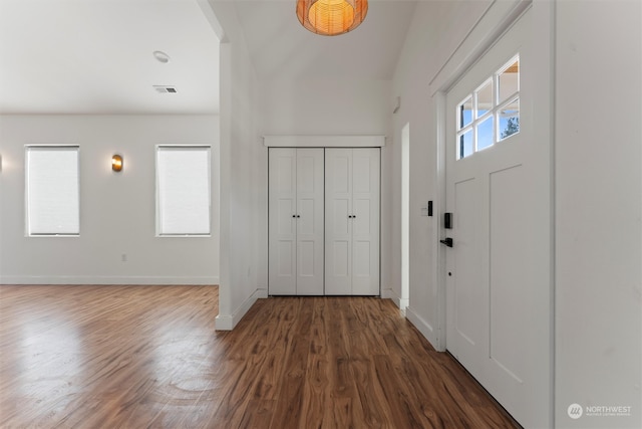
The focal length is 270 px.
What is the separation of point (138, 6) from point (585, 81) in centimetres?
376

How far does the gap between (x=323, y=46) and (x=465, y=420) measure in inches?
146

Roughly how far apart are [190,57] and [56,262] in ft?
13.2

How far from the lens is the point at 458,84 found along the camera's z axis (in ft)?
6.57

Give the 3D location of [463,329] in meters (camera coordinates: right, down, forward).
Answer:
(1.01, 0.81, 1.90)

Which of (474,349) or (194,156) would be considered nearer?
(474,349)

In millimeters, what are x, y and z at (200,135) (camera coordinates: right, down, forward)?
(-1998, -1310, 4438)

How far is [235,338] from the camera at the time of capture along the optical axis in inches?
94.4

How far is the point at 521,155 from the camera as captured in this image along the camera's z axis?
134 cm

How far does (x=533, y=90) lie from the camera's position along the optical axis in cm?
122

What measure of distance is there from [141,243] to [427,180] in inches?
176

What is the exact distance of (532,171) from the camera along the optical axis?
4.02ft

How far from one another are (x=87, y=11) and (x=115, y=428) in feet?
12.5

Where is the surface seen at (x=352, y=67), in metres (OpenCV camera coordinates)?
(0.42, -1.95, 3.57)

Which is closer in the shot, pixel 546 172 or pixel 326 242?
pixel 546 172

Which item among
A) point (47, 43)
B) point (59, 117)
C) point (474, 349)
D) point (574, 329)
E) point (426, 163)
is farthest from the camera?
point (59, 117)

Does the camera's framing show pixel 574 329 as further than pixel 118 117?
No

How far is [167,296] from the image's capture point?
12.3ft

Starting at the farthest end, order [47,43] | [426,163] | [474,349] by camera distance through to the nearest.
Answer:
[47,43] > [426,163] > [474,349]

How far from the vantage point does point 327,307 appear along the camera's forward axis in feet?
10.7

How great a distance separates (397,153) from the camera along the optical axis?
11.1 feet

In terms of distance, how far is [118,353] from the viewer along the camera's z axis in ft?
7.02

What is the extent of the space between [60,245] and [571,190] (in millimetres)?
6300
